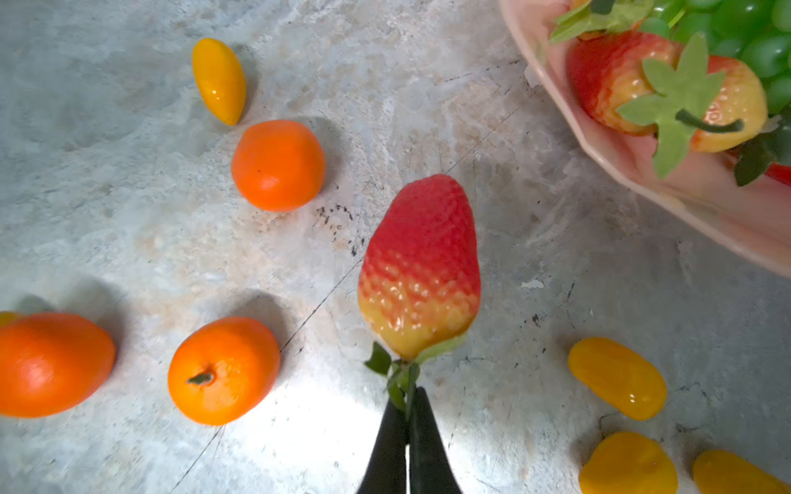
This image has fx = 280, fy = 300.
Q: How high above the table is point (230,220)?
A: About 0.0 cm
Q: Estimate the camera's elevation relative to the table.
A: About 14.7 cm
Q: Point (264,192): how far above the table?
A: About 2.6 cm
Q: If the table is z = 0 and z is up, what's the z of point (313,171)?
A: About 2.1 cm
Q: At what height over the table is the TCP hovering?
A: About 4.6 cm
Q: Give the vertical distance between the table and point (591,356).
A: About 1.8 cm
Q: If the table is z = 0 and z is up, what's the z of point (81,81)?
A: About 0.0 cm
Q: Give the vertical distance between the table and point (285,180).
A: About 2.6 cm
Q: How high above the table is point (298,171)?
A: About 2.5 cm
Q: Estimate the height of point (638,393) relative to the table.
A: About 2.0 cm
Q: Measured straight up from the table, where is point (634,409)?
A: About 1.8 cm
